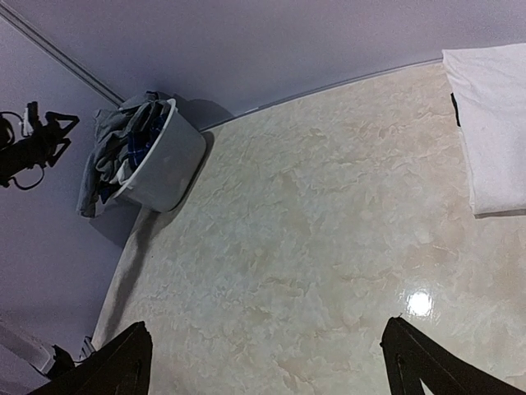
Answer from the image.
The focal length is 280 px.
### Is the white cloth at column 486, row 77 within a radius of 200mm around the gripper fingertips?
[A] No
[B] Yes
A

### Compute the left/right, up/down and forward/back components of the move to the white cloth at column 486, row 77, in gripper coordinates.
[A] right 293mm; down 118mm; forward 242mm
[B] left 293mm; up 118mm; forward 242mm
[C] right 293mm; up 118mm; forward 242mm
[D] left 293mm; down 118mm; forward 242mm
C

